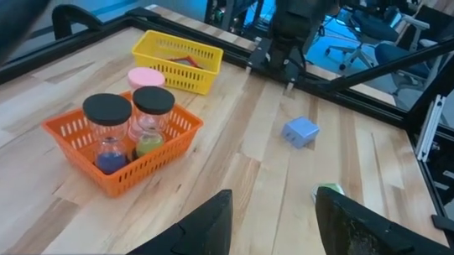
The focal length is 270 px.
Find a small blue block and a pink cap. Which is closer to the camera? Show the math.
Small blue block: at (300, 130), depth ≈ 48.3 cm
Pink cap: at (143, 76), depth ≈ 33.7 cm
Depths: 33.7 < 48.3
Closer to the camera: pink cap
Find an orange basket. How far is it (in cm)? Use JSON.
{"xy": [67, 127], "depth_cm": 31.9}
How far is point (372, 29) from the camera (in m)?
2.96
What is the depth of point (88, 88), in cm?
44.6
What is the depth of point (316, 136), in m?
0.53
